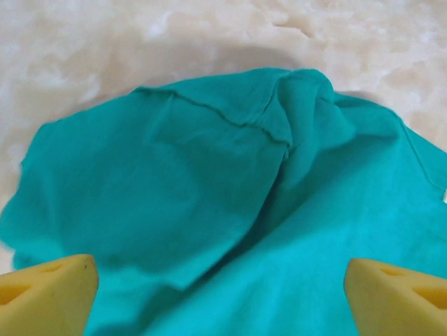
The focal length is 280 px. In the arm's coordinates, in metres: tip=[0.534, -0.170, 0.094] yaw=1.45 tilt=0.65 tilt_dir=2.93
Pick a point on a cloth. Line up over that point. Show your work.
Cloth: pixel (209, 209)
Going straight down, the gripper lands at: (214, 254)
Gap right in the image ≈ -0.002 m
Gap up in the image ≈ 0.024 m
Image right, in the arm's axes = (cos(yaw), sin(yaw)) = (cos(1.45), sin(1.45)) = (0.121, 0.993)
Image up, in the arm's axes = (-sin(yaw), cos(yaw)) = (-0.993, 0.121)
Move = gap right × image right + gap up × image up = -0.002 × (0.121, 0.993) + 0.024 × (-0.993, 0.121) = (-0.024, 0.001) m
Goal = tip + move = (0.534, -0.170) + (-0.024, 0.001) = (0.510, -0.169) m
Length of the move = √((-0.024)² + 0.001²) = 0.024 m
Lined up to begin with (within 0.02 m)? 0.024 ≥ 0.02, so no
